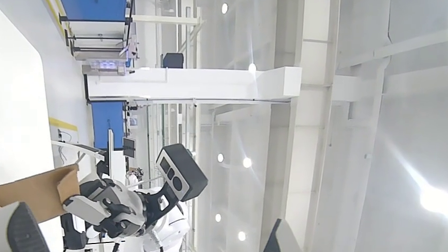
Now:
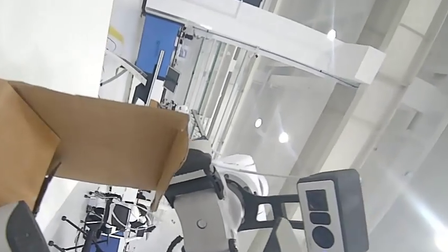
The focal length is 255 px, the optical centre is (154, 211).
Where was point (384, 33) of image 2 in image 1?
[293, 51]
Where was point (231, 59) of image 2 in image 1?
[177, 114]
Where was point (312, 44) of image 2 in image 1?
[238, 82]
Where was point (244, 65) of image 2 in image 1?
[188, 116]
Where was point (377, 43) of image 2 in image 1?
[291, 61]
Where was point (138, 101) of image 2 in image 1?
[103, 174]
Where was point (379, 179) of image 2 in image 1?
[344, 169]
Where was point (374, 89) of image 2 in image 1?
[304, 98]
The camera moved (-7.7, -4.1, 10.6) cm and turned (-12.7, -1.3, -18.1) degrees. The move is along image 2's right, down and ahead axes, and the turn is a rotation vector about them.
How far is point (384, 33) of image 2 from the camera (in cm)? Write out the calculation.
In image 1: (293, 51)
Lens distortion: too large to triangulate
Depth ≈ 338.1 cm
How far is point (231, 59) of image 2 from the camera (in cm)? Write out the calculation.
In image 1: (177, 114)
Lens distortion: small
Without the rotation = (177, 114) rotated by (12.7, 1.3, 18.1) degrees = (228, 58)
Parallax in x = 228 - 231 = -3 px, too small to triangulate
Depth ≈ 533.4 cm
